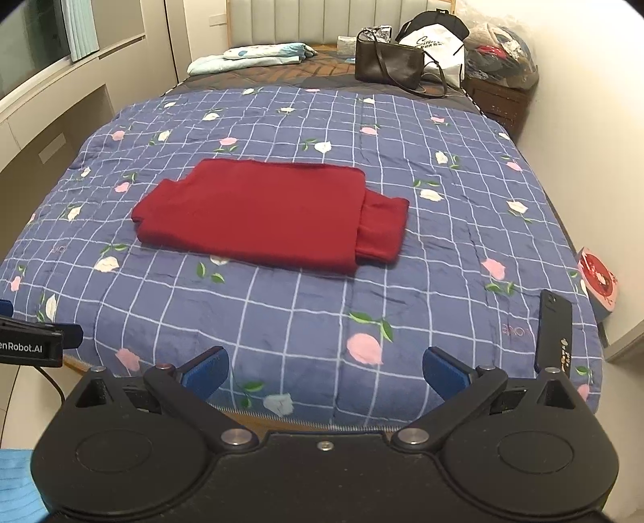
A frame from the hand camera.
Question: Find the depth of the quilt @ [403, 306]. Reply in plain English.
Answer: The distance from the camera to the quilt @ [403, 306] comes out to 17in.

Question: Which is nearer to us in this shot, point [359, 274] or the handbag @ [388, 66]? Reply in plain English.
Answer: Depth-wise, of point [359, 274] and the handbag @ [388, 66], the nearer is point [359, 274].

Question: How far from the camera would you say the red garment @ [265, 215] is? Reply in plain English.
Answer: The image puts the red garment @ [265, 215] at a depth of 20in.

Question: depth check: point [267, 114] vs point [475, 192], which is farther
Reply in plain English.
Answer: Of the two, point [267, 114] and point [475, 192], the farther is point [267, 114].

